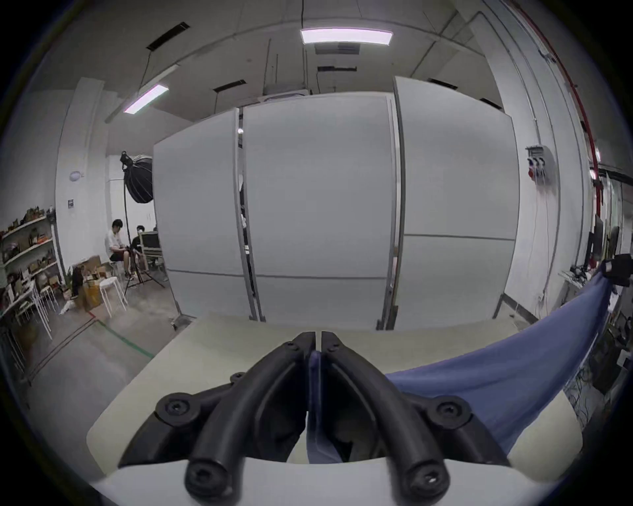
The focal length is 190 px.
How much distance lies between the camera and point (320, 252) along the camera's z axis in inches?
48.26

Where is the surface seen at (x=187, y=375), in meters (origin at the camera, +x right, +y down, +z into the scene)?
(-0.558, 0.525, 0.565)

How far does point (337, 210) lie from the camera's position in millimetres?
1139

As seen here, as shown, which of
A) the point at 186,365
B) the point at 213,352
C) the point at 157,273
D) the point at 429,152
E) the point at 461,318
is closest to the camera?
the point at 186,365

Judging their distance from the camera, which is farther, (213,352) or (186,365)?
(213,352)

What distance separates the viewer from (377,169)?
1038 mm

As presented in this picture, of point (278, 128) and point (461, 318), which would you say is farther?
point (461, 318)

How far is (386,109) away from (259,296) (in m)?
1.612

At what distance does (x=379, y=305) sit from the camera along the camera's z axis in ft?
4.253

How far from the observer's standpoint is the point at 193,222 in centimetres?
125.6

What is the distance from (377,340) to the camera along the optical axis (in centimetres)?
83.1

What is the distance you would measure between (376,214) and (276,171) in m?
0.691

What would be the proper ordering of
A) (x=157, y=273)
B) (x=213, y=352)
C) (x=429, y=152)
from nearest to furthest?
1. (x=213, y=352)
2. (x=429, y=152)
3. (x=157, y=273)

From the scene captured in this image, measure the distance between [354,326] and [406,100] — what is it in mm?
1667

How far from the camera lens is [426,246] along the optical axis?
3.643 feet

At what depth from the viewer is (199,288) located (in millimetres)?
1432

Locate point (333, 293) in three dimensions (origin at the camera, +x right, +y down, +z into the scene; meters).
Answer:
(0.117, 0.278, 1.303)

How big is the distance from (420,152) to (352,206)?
1.881ft

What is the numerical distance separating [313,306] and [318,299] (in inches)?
3.11

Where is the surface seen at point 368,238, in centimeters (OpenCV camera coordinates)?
(33.4, -9.5, 116.7)

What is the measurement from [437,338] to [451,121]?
54.13 inches

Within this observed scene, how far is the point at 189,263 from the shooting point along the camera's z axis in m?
1.372

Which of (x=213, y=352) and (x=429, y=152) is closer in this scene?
(x=213, y=352)
